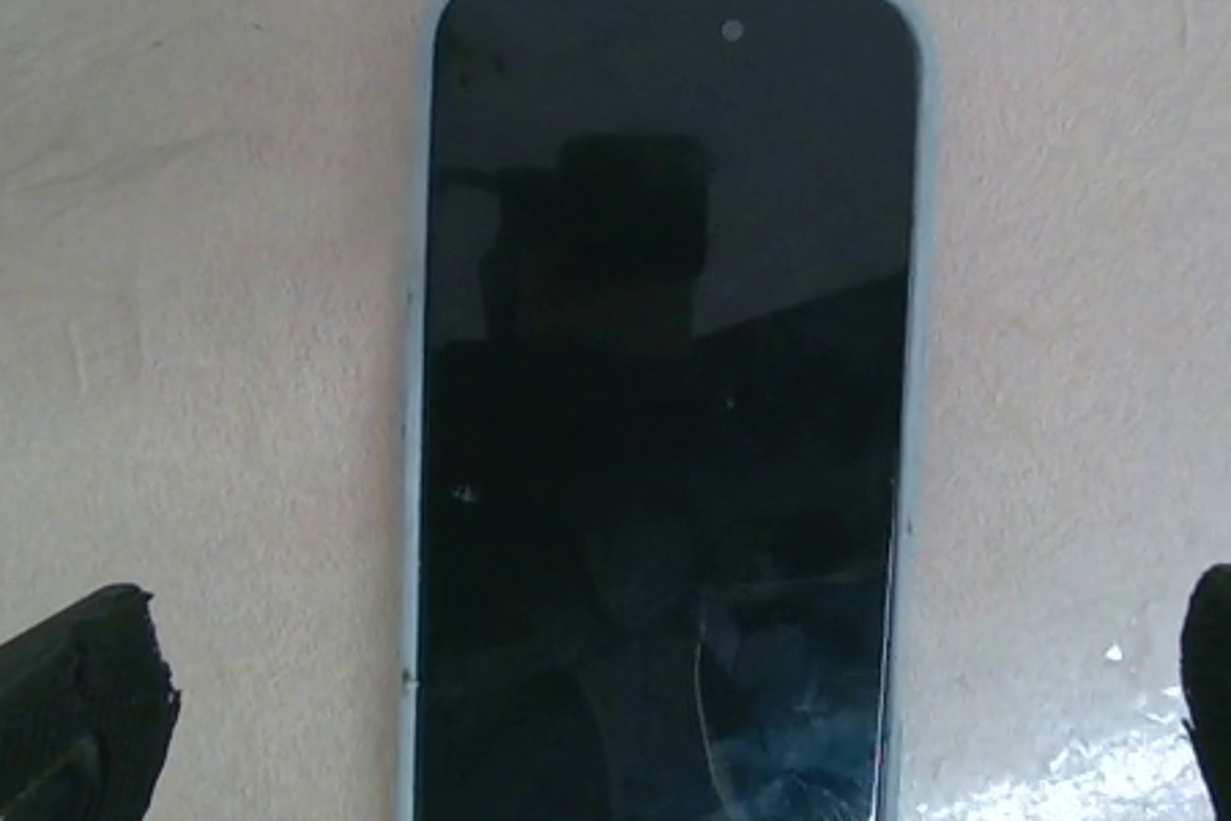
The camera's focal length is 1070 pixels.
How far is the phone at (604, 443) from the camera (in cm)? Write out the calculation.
Actual span ≈ 7.4 cm
Endpoints: (408, 438), (905, 453)
Span in pixels = √((905 − 408)² + (453 − 438)²) = 497 px
Depth = focal length × actual span / span in pixels = 1070 × 7.4 / 497 = 15.9 cm
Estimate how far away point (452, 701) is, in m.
0.156
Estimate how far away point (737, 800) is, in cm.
16.2
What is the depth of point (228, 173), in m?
0.159
